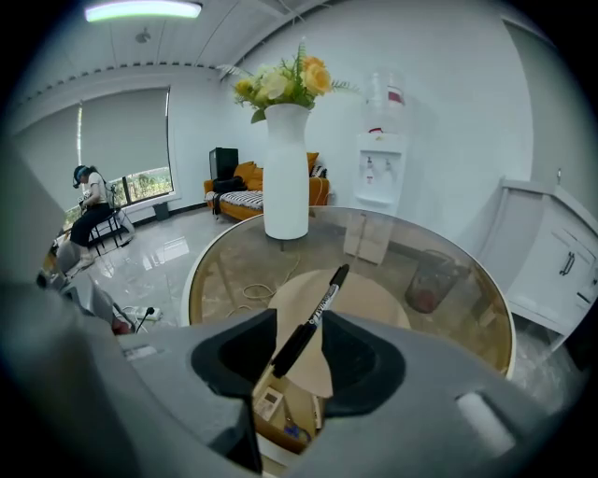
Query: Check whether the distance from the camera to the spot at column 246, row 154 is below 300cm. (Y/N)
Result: Y
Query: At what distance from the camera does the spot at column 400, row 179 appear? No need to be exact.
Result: 68cm
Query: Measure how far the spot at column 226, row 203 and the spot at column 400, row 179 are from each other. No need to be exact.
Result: 154cm
